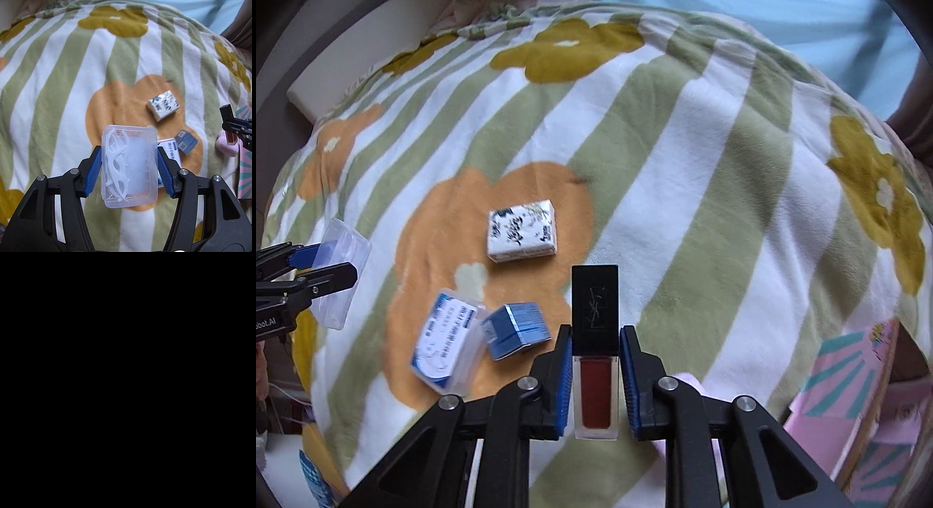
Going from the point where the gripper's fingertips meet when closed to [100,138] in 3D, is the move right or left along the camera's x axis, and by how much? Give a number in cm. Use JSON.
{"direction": "left", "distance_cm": 5.0}

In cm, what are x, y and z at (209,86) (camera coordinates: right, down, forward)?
(26.3, -12.1, 29.5)

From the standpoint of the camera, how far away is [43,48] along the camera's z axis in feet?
0.757

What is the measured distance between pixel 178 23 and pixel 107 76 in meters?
0.437

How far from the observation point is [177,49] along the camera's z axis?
0.947ft

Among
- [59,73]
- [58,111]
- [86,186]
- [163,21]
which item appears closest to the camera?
[86,186]

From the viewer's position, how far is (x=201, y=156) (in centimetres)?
23.7

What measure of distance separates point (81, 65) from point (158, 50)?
217mm

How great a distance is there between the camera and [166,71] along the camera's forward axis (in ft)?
0.907

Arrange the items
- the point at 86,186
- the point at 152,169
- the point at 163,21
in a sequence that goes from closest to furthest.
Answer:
the point at 86,186
the point at 152,169
the point at 163,21

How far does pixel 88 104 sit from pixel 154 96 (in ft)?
0.481

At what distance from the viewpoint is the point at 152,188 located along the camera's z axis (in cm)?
10.5

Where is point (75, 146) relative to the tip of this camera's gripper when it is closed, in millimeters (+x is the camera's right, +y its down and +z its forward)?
(-93, 11, 67)

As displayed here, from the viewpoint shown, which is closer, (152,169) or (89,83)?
(152,169)

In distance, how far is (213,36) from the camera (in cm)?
34.3

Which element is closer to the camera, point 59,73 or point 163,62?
point 59,73

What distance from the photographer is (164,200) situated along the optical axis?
197 mm

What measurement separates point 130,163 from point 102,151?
0.028m

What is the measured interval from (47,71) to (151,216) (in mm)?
395

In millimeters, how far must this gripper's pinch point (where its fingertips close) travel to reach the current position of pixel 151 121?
132

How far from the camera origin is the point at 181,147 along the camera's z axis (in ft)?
0.703

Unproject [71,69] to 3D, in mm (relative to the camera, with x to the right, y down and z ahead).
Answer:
(-130, -130, 236)

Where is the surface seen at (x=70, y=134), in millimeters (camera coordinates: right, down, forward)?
(-101, 16, 201)

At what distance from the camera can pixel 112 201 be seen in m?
0.091

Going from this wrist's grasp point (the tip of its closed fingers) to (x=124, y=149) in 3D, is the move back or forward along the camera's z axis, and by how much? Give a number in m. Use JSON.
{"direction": "back", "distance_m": 0.021}

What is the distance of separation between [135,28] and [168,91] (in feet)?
0.774

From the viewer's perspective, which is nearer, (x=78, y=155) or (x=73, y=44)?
(x=78, y=155)
